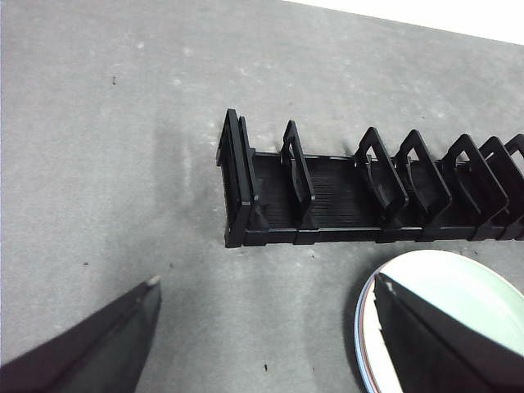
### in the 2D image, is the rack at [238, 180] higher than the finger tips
yes

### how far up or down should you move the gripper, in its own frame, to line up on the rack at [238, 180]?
30 mm down

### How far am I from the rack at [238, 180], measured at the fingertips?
209 mm

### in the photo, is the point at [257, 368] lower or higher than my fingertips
lower

